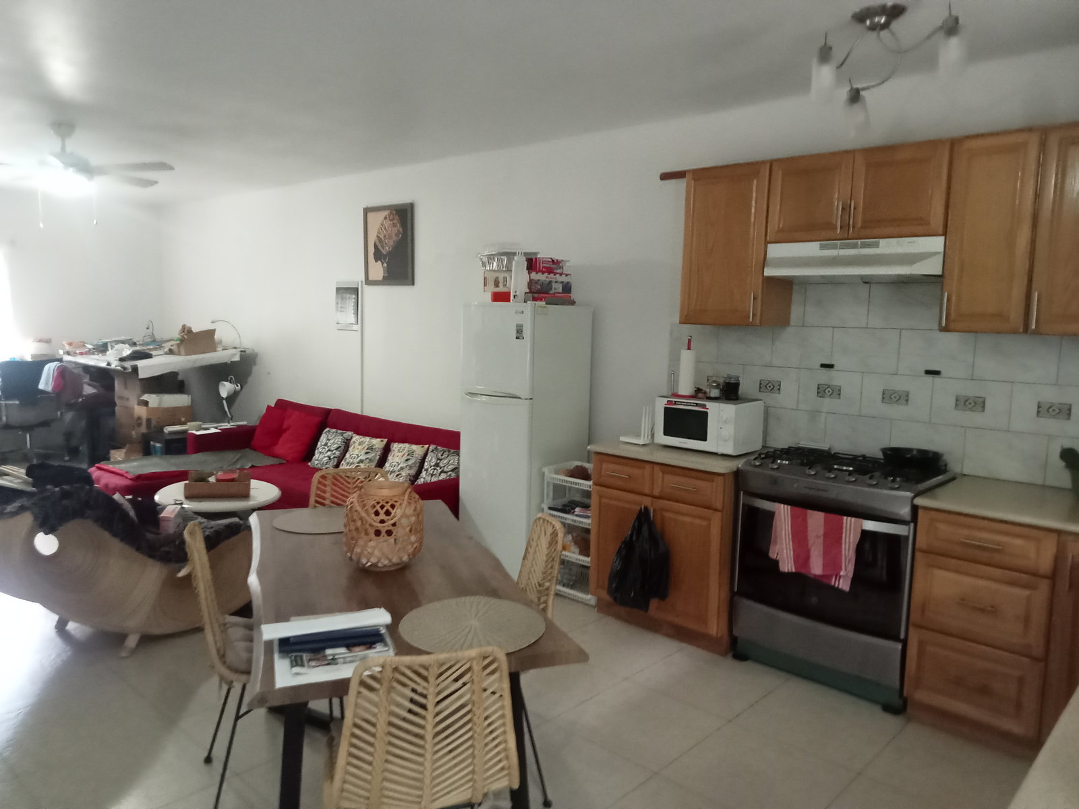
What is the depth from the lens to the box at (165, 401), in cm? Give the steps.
Edge pixels: (139, 400), (191, 400)
True size parallel to the image plane ≈ 42.9 cm
Size in pixels = 191 - 139 = 52 px
Focal length ≈ 870 px
Distance from the camera = focal length · true size / size in pixels = 870 · 42.9 / 52 = 717.8 cm
